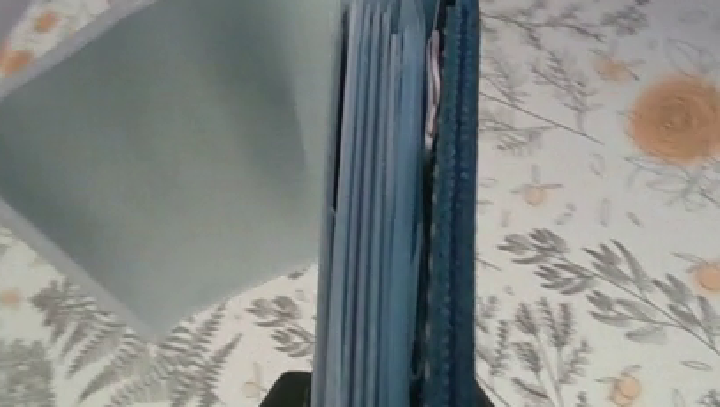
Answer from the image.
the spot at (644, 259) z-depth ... 0.351 m
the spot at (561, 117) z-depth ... 0.387 m
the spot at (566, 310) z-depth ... 0.357 m
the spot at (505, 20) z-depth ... 0.418 m
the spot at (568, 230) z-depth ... 0.368 m
